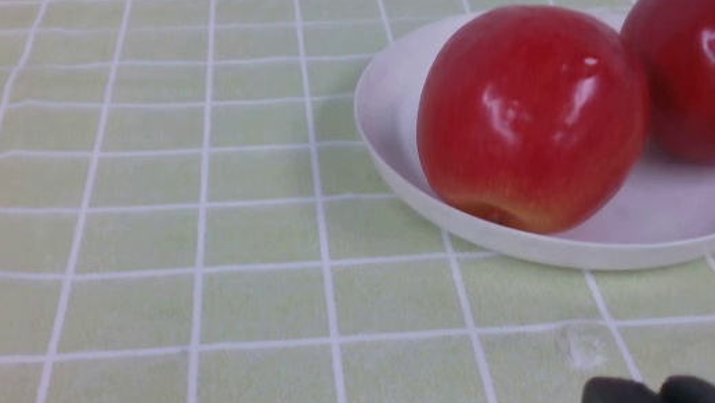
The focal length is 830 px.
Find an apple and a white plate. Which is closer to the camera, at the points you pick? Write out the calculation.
Apple: at (534, 112), depth ~ 27.7 cm
White plate: at (676, 211), depth ~ 33.3 cm
Depths: 27.7 < 33.3
Answer: apple
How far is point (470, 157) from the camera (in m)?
0.288
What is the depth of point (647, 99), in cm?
29.8
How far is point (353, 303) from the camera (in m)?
0.302
